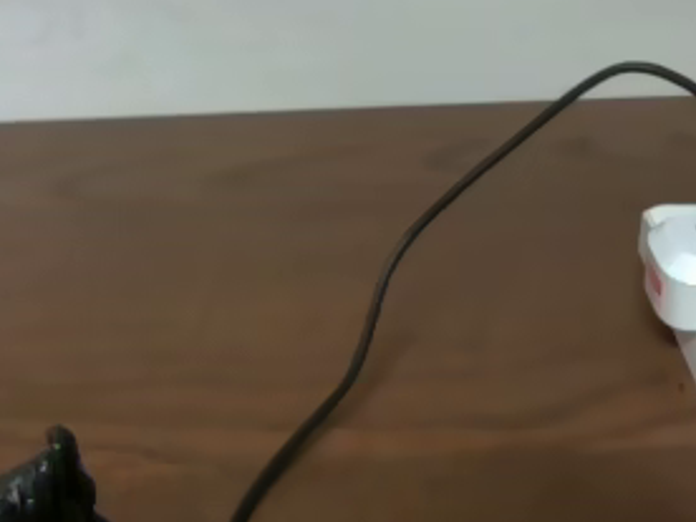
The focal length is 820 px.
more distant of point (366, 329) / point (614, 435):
point (366, 329)
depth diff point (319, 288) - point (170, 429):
7.4 cm
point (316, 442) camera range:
34.1 cm
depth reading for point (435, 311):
40.4 cm
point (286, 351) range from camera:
39.2 cm
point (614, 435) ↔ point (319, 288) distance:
17.4 cm
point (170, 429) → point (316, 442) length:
6.2 cm
